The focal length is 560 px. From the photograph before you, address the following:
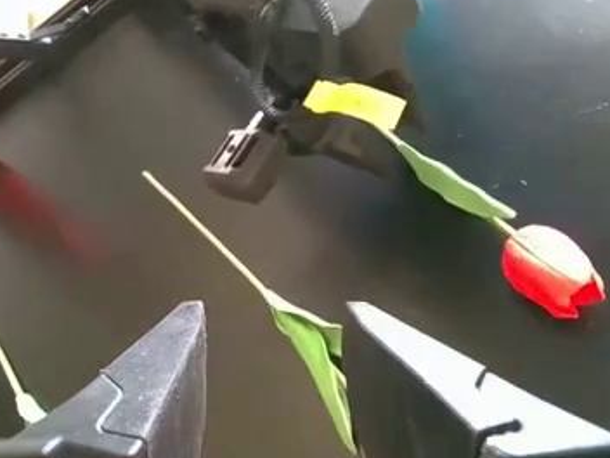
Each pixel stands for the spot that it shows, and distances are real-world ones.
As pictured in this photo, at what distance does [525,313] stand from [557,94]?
13.9 cm

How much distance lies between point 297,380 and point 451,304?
96 mm

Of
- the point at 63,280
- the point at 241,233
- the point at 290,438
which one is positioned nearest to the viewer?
the point at 290,438

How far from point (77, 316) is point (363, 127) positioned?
0.266m

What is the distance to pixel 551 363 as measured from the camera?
0.284 metres

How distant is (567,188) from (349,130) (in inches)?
4.76

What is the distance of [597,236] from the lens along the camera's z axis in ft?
1.000

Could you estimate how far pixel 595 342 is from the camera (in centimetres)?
28.2

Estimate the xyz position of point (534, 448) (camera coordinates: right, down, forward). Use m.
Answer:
(0.023, 0.022, 0.060)

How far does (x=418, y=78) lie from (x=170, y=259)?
0.219m

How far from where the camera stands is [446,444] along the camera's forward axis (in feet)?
0.229

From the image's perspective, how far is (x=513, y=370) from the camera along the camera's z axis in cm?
28.8

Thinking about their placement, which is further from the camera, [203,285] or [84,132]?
[84,132]

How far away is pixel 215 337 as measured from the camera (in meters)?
0.364

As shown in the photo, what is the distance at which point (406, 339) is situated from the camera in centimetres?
9.0

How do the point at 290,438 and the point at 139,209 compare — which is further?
the point at 139,209

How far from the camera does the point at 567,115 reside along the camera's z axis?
345mm

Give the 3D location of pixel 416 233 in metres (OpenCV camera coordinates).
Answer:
(0.065, 0.003, 0.345)

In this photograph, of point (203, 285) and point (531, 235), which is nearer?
point (531, 235)

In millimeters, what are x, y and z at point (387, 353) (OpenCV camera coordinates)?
(12, 18, 85)

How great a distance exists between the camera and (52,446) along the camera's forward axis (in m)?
0.035

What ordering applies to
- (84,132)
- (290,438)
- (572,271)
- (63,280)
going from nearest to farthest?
(572,271) → (290,438) → (63,280) → (84,132)

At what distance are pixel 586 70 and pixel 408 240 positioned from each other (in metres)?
0.145
